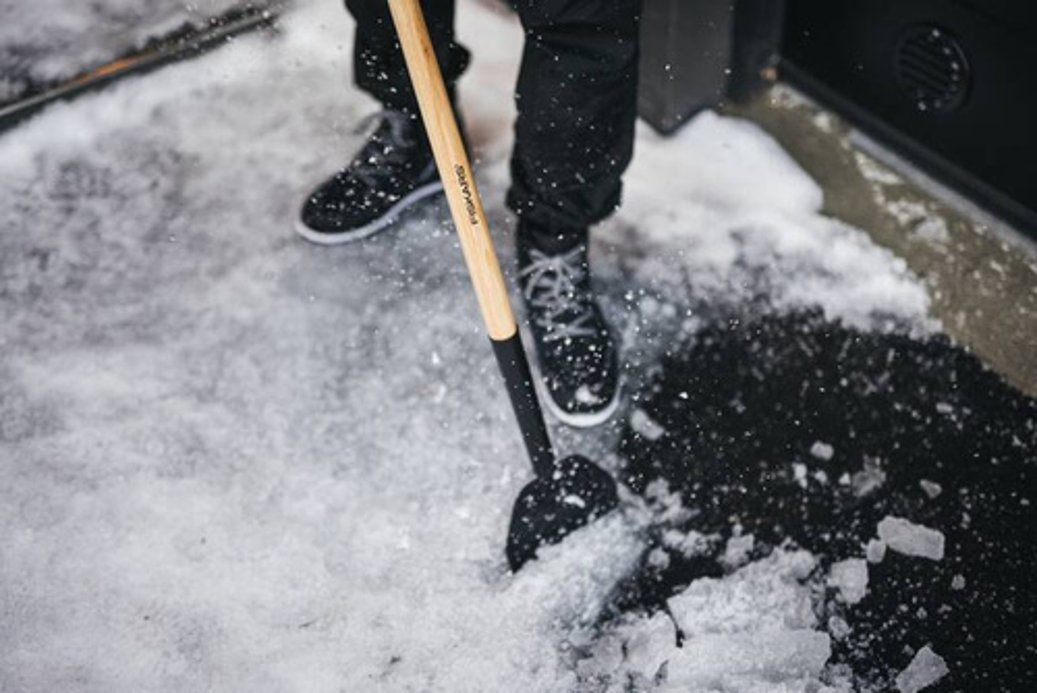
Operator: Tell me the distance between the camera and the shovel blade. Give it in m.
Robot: 1.82 m
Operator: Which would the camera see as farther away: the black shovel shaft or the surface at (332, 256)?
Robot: The surface at (332, 256)
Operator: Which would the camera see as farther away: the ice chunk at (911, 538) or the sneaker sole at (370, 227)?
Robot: The sneaker sole
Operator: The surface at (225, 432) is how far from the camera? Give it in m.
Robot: 2.00 m
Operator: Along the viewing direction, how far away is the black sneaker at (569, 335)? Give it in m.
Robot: 2.01 m
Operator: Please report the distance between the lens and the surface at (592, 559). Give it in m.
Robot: 1.83 m
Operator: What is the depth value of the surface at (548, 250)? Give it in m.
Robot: 2.02 m
